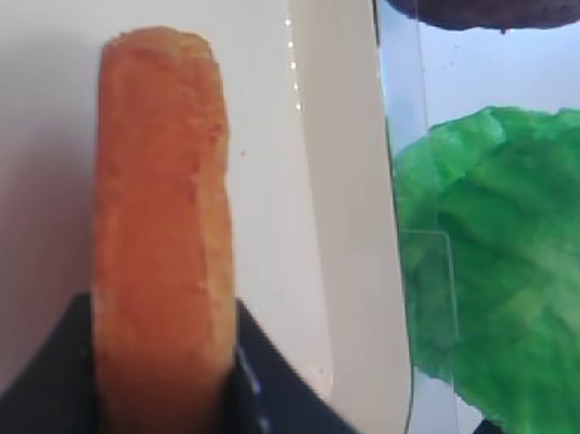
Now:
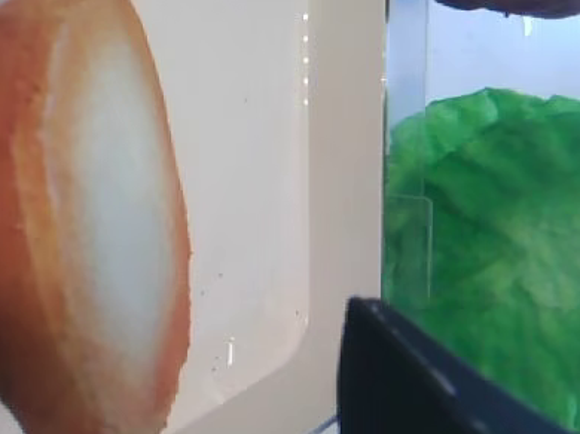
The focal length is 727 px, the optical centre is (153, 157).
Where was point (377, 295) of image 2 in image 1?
[403, 342]
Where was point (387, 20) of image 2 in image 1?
[378, 44]
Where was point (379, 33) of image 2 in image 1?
[373, 66]
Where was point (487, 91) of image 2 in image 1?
[489, 110]
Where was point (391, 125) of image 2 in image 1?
[394, 154]
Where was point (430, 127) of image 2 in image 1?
[434, 153]
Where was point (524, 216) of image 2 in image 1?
[546, 238]
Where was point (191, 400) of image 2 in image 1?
out of view
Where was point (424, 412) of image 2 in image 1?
on the gripper
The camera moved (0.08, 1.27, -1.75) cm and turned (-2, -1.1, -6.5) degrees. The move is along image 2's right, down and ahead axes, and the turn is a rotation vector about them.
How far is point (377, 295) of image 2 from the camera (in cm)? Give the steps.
Same point in image 1: (403, 342)
Lens distortion: small
Corrected for the turn = (403, 342) rotated by (2, 1.1, 6.5) degrees = (395, 344)
Parallax in y = 344 - 295 = 49 px
Pixels from centre = 344 - 157 = 187 px
Depth = (focal length * move down - pixels from centre * move ahead) / parallax = (727 * 1.27 - 187 * (-1.75)) / 49 = (923.29 - (-327.25)) / 49 = 1250.54 / 49 = 25.5 cm
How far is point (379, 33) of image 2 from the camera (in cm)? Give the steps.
Same point in image 1: (373, 66)
Lens distortion: small
Corrected for the turn = (373, 66) rotated by (2, 1.1, 6.5) degrees = (400, 66)
Parallax in y = 66 - 33 = 33 px
Pixels from centre = 66 - 157 = -91 px
Depth = (focal length * move down - pixels from centre * move ahead) / parallax = (727 * 1.27 - (-91) * (-1.75)) / 33 = (923.29 - 159.25) / 33 = 764.04 / 33 = 23.2 cm
